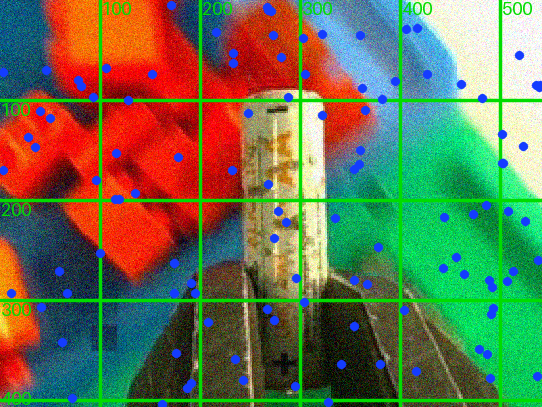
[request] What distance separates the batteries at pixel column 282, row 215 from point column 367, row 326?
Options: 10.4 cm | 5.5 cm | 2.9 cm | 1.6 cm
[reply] 2.9 cm
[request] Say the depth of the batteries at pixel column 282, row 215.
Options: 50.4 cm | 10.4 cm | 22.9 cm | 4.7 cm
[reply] 10.4 cm
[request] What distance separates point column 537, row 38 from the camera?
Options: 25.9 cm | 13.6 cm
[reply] 25.9 cm
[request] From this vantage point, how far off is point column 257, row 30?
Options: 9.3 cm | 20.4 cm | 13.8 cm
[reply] 20.4 cm
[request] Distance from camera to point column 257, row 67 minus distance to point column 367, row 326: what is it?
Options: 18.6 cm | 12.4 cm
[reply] 12.4 cm
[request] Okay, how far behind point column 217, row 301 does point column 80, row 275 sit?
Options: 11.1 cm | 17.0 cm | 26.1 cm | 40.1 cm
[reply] 11.1 cm
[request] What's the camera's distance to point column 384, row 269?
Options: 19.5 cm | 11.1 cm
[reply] 19.5 cm
